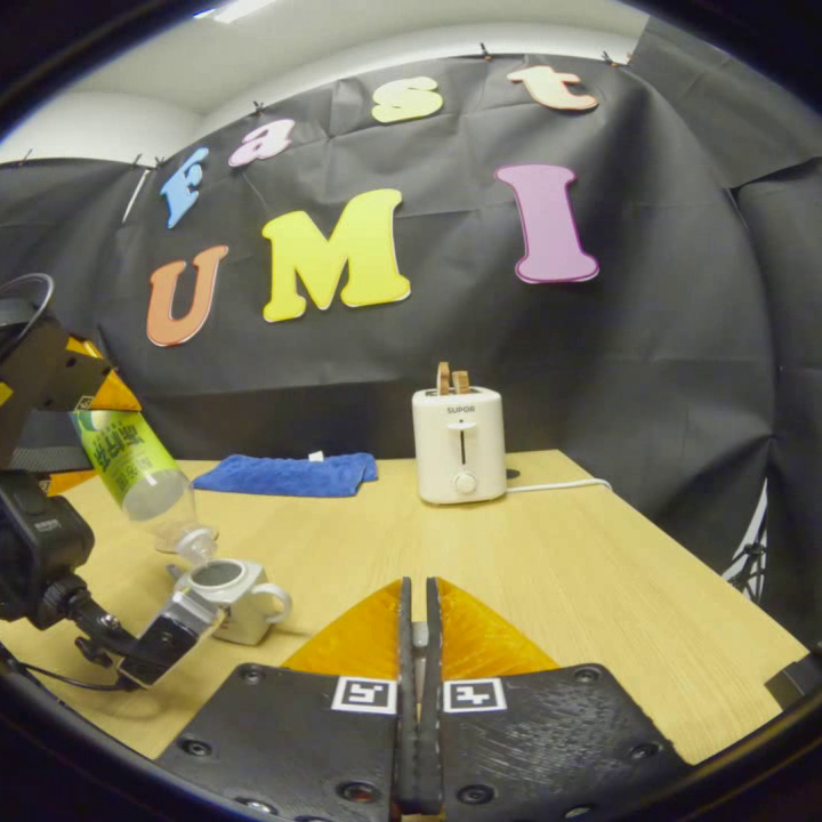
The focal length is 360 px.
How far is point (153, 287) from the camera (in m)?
0.809
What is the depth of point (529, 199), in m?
0.546
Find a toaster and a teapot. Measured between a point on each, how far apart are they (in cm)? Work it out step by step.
Toaster: at (460, 442), depth ≈ 47.0 cm
Teapot: at (235, 595), depth ≈ 18.8 cm
Gap across the image ≈ 19.6 cm
Depth gap = 47.0 - 18.8 = 28.2 cm
Distance = sqrt(gap across the image^2 + depth gap^2) = sqrt(19.6^2 + 28.2^2) = 34.3 cm
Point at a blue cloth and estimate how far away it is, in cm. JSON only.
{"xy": [287, 473], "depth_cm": 62.7}
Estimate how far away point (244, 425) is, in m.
0.786
